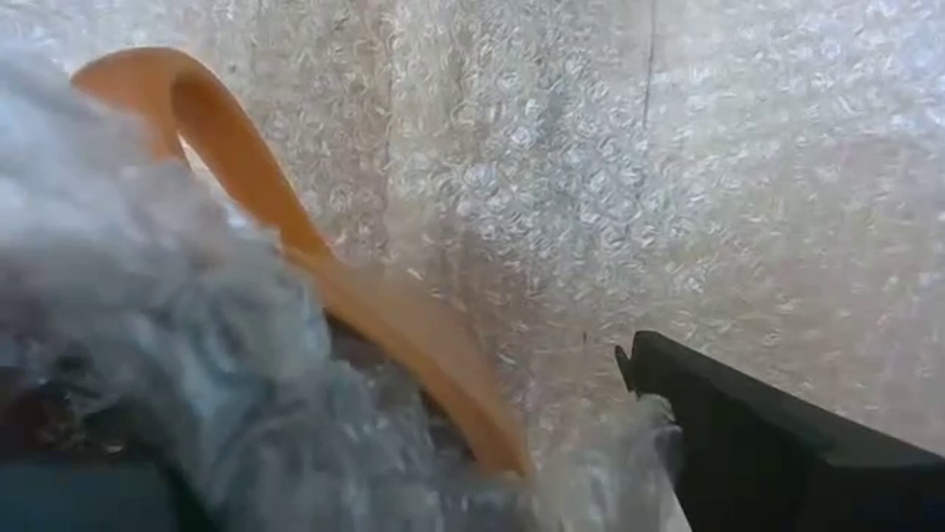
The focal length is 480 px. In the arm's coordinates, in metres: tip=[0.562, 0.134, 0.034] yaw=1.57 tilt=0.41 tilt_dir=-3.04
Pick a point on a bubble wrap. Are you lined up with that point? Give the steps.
Bubble wrap: at (628, 164)
Where the gripper would land: (512, 334)
Offset right in the image ~ 0.036 m
Offset up in the image ~ 0.053 m
Image right, in the arm's axes = (cos(yaw), sin(yaw)) = (cos(1.57), sin(1.57)) = (0.001, 1.000)
Image up, in the arm's axes = (-sin(yaw), cos(yaw)) = (-1.000, 0.001)
Move = offset right * image right + offset up * image up = 0.036 * (0.001, 1.000) + 0.053 * (-1.000, 0.001) = (-0.053, 0.036) m
Target = tip + move = (0.562, 0.134) + (-0.053, 0.036) = (0.509, 0.170) m
Distance to move = sqrt((-0.053)**2 + 0.036**2) = 0.064 m
Lined up (within 0.02 m)? 0.064 >= 0.02, so no
